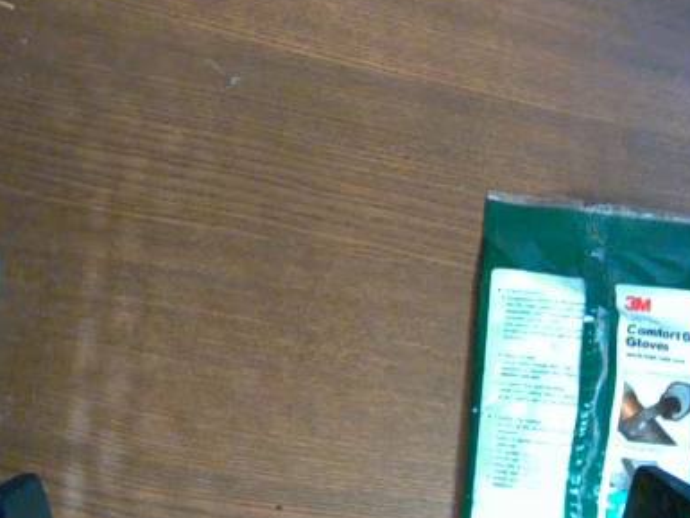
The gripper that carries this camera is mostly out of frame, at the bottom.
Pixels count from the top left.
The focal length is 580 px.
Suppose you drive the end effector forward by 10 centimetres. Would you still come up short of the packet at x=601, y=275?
yes

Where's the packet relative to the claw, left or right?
Confirmed: right.

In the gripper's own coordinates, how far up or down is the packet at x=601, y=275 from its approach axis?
Move the gripper 6.1 centimetres down.

